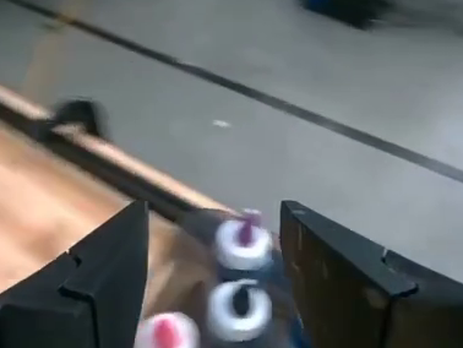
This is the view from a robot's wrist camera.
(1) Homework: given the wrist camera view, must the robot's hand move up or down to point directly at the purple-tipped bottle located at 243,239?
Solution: down
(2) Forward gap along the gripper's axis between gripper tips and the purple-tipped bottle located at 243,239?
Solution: approx. 9.9 cm
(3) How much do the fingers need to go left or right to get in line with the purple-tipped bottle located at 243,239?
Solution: 2.6 cm right
